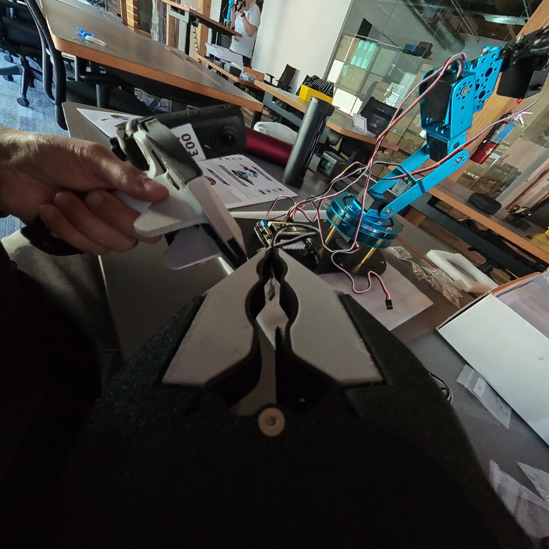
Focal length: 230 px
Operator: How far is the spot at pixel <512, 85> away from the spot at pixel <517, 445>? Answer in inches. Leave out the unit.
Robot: 16.0
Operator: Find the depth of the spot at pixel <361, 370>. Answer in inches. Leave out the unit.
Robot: 2.6
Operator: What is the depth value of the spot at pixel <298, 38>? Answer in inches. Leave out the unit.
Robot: 193.1
